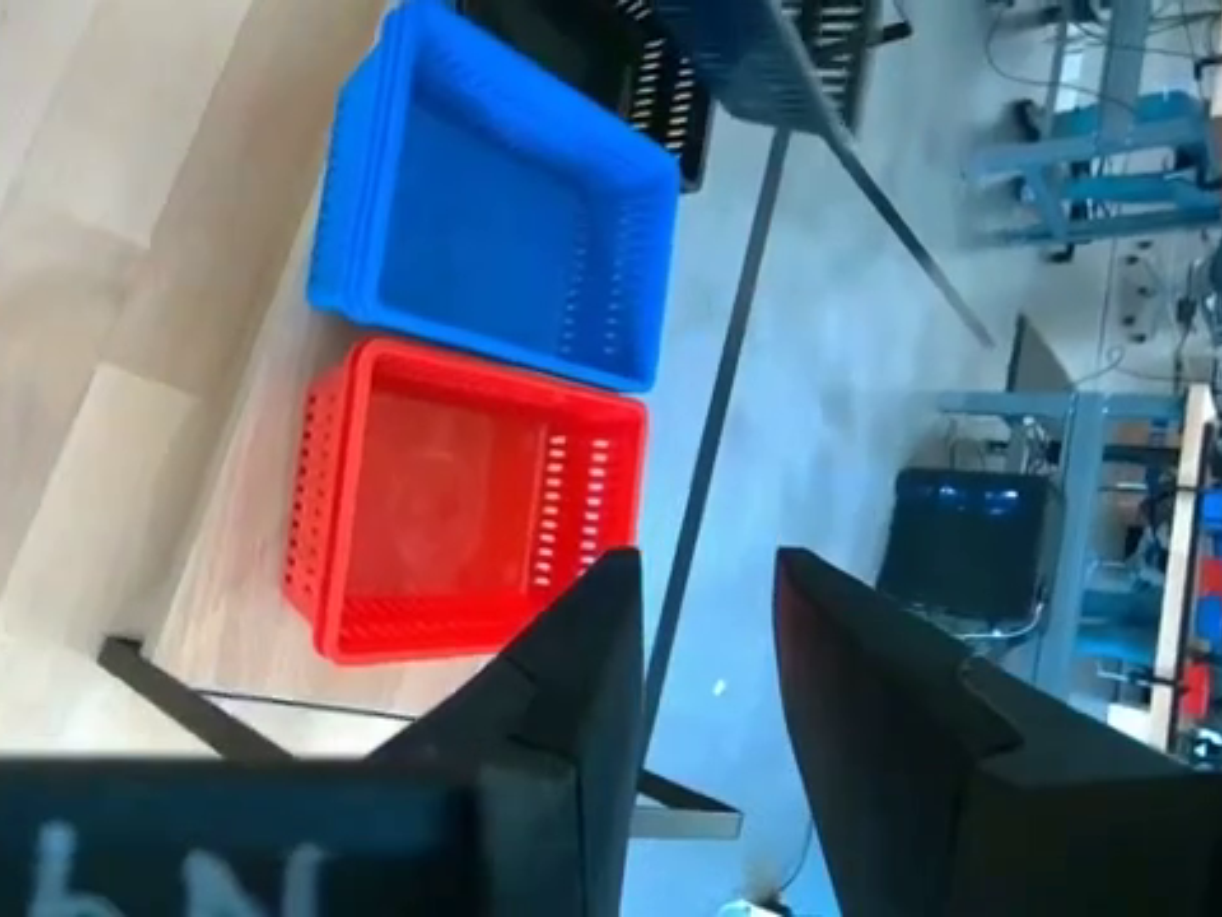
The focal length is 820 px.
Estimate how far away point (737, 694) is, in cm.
203.3
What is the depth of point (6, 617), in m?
0.297
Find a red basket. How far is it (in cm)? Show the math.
Location: (469, 469)
Endpoints: (297, 492), (635, 534)
Size in pixels = √((635 − 297)² + (534 − 492)²) = 341 px
Actual size ≈ 15.0 cm
Depth = focal length × actual size / size in pixels = 820 × 15.0 / 341 = 36.1 cm
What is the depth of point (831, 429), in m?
2.270
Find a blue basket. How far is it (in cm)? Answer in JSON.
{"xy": [497, 212], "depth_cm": 35.9}
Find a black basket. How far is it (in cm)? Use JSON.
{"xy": [594, 39], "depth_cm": 42.0}
